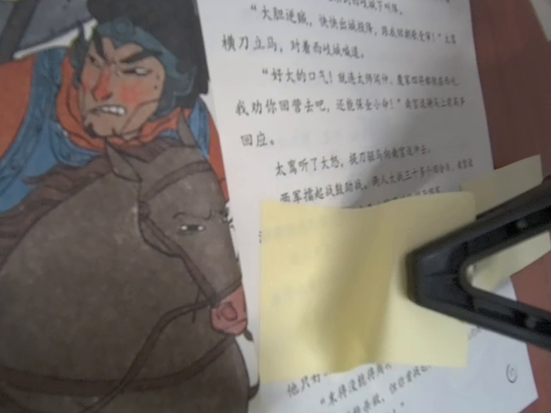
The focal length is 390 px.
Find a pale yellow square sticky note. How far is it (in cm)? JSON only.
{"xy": [337, 291], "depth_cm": 13.0}
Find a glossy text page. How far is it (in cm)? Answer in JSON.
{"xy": [343, 56], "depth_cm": 13.5}
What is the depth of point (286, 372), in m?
0.119
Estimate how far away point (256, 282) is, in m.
0.113
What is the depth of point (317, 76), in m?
0.127
